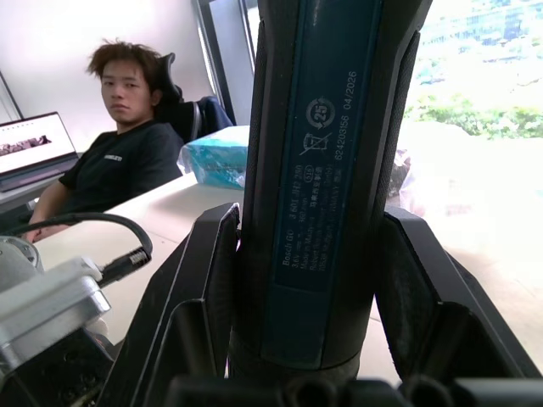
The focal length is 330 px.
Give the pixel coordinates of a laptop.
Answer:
[35, 148]

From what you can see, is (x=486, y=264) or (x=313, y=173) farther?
(x=486, y=264)

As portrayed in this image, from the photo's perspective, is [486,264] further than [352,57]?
Yes

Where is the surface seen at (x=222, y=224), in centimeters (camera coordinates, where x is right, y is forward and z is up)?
(-1.1, 7.6, -0.5)

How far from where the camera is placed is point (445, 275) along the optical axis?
61 millimetres

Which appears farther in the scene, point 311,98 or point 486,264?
point 486,264

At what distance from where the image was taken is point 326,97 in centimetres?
6.4

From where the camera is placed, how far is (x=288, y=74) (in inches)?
2.55

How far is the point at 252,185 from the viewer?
0.243 ft

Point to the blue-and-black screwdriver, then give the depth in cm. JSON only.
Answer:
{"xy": [327, 169], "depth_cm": 6.7}

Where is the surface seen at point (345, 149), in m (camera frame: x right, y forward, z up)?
(0.015, 0.066, 0.010)

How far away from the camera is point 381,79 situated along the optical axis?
63mm

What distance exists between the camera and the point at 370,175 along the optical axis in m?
0.07

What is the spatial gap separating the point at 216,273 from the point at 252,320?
2.2cm

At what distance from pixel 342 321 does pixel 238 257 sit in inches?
1.15

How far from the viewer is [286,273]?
0.243 feet

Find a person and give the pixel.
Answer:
(128, 143)

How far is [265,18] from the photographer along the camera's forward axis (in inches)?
2.59

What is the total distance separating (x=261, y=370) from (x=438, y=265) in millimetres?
51
